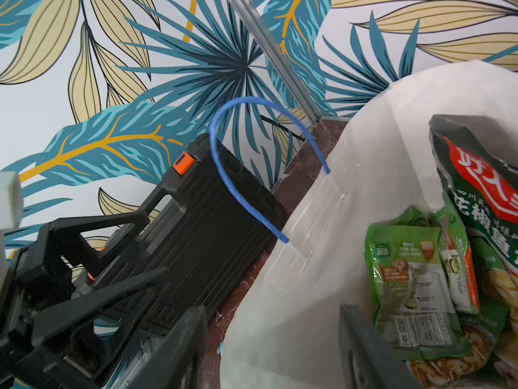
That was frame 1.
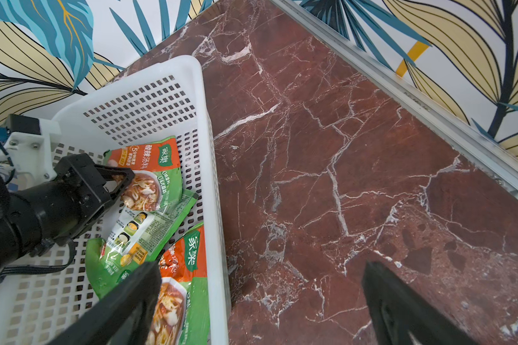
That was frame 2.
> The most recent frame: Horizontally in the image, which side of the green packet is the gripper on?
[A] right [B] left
A
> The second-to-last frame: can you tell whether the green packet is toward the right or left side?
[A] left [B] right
B
